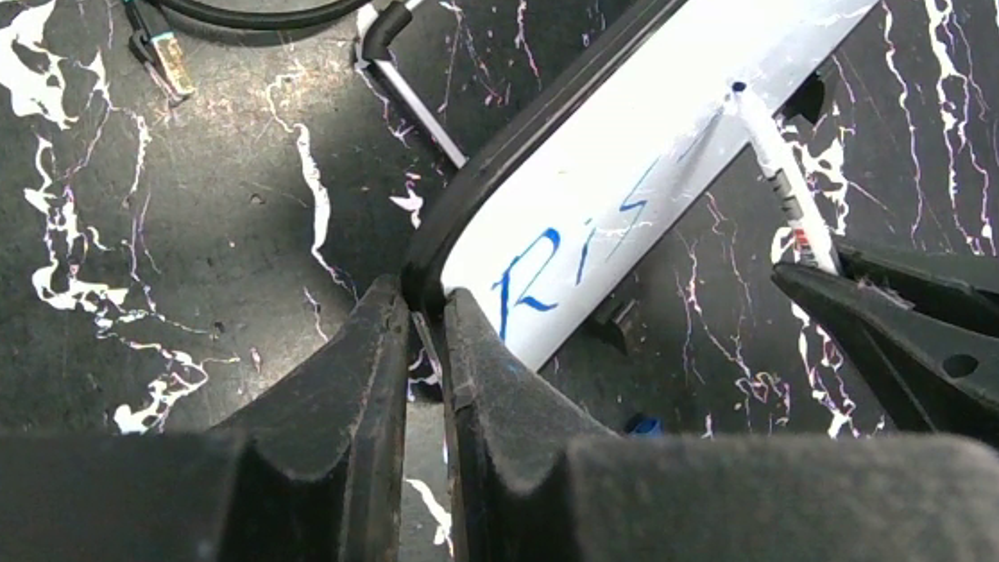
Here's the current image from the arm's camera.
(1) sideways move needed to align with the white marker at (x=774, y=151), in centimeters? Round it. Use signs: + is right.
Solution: 11
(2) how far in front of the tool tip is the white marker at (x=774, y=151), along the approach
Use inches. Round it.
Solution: 3
